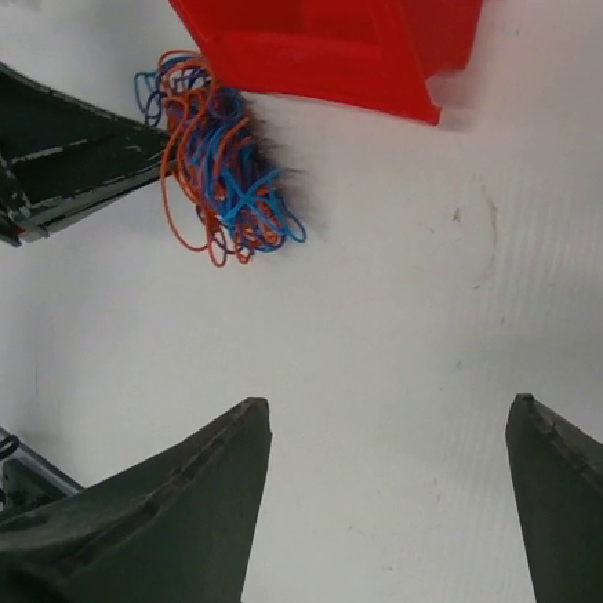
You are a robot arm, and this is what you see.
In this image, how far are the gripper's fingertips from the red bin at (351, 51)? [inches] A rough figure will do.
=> approx. 5 in
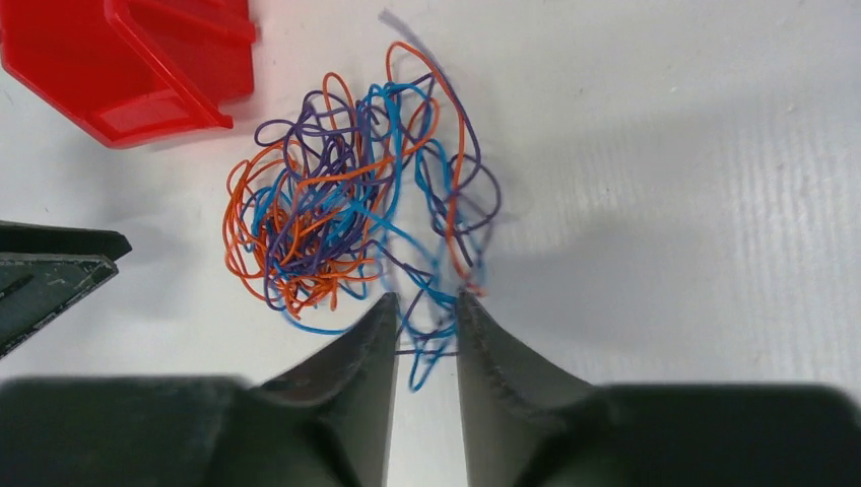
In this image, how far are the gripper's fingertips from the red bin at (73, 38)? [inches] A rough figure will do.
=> approx. 11 in
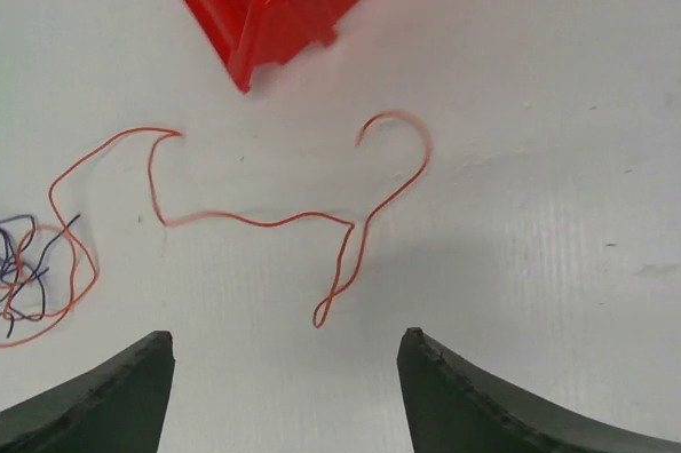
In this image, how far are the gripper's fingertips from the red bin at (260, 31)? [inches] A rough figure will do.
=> approx. 7 in
